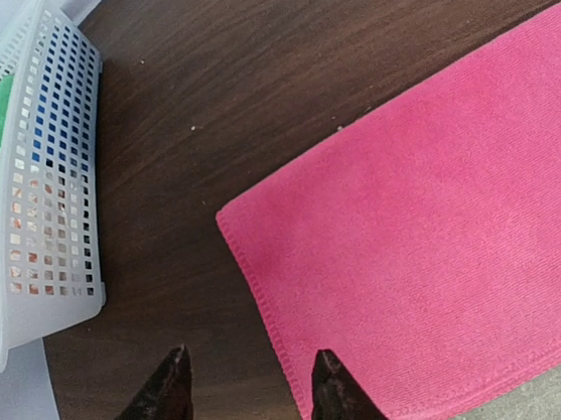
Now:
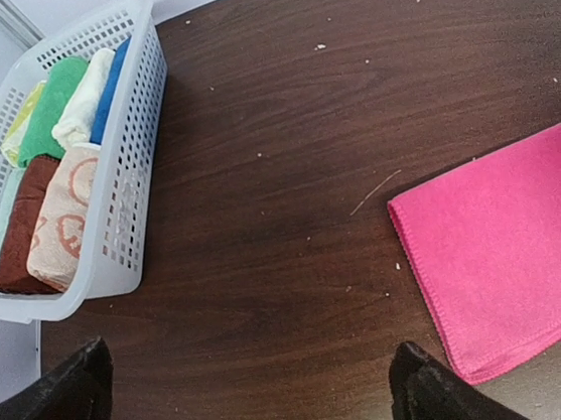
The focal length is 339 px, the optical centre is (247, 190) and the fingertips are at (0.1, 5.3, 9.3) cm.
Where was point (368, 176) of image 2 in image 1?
[324, 126]
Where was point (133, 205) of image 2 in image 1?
[69, 226]
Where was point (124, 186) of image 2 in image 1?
[48, 209]
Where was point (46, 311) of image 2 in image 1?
out of view
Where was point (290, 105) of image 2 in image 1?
[221, 54]
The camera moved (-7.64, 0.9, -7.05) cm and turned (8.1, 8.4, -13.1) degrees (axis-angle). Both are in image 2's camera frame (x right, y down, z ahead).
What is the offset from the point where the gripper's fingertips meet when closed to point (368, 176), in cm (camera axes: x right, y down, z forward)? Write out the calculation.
Match in image 1: (324, 126)
Lens distortion: small
Corrected for the turn = (324, 126) rotated by (-8.1, -8.4, 13.1) degrees = (279, 188)
Parallax in x = 279 - 368 = -89 px
Pixels from centre = 279 - 247 = 32 px
Depth = (focal length × move right - pixels from centre × move ahead) / parallax = (339 × (-7.64) - 32 × (-7.05)) / (-89) = (-2589.96 - (-225.6)) / (-89) = -2364.36 / (-89) = 26.6 cm
Right of the camera ≈ 9.9 cm
Down from the camera ≈ -1.1 cm
Offset = (right, down, depth) - fingertips = (9.9, -1.1, 26.6) - (0.1, 5.3, 9.3) = (9.8, -6.4, 17.3) cm
If I closed now, would that point be between the fingertips? no
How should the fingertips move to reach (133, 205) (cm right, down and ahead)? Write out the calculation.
Match in image 1: (69, 226)
Lens distortion: too large to triangulate
Estimated depth ≈ 27.9 cm
Right of the camera ≈ -9.7 cm
Down from the camera ≈ 1.3 cm
Offset = (right, down, depth) - fingertips = (-9.7, 1.3, 27.9) - (0.1, 5.3, 9.3) = (-9.8, -4.0, 18.6) cm
If I closed now, would that point be between the fingertips? no
